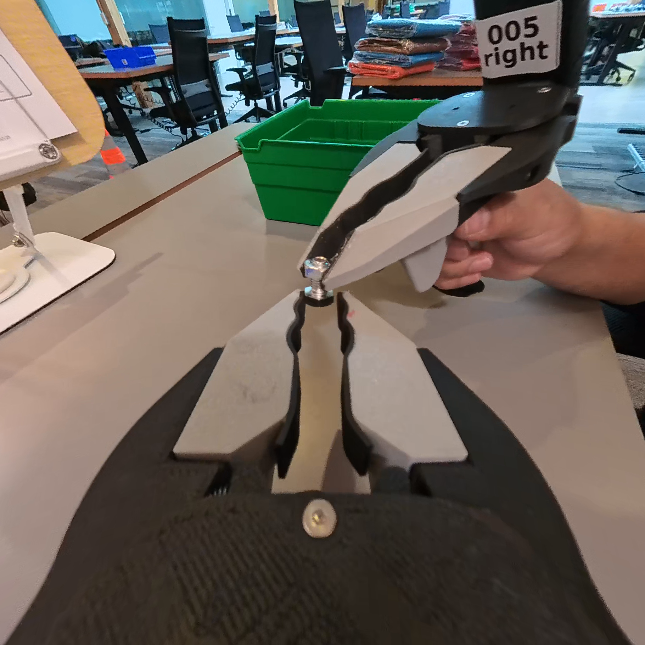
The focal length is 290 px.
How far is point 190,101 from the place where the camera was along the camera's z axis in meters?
2.420

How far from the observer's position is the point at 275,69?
3.363 m

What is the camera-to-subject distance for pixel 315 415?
20.1cm

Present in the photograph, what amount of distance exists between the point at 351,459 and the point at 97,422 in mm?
215

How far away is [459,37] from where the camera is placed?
1.317 metres

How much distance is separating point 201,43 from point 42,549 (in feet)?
10.955

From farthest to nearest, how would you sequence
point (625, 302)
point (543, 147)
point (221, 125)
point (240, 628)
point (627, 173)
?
point (221, 125), point (627, 173), point (625, 302), point (543, 147), point (240, 628)

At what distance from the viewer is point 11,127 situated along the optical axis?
0.230 m

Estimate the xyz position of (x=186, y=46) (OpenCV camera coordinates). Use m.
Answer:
(-1.062, -2.156, 2.199)

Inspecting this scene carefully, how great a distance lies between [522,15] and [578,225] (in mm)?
132

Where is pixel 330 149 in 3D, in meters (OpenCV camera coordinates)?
(0.008, -0.179, 0.293)

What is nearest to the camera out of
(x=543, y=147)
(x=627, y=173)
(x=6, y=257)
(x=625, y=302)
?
(x=543, y=147)

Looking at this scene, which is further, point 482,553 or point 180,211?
point 180,211

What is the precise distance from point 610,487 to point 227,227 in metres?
0.434

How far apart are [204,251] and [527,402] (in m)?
0.357

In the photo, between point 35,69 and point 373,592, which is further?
point 35,69

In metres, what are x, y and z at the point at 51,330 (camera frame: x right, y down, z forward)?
(-0.260, 0.007, 0.273)

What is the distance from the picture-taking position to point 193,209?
17.11 inches

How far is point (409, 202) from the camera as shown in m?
0.124

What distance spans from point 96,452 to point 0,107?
280 mm

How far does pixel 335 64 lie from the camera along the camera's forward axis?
194.1 centimetres

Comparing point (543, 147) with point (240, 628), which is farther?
point (543, 147)

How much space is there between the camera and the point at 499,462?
0.063 metres
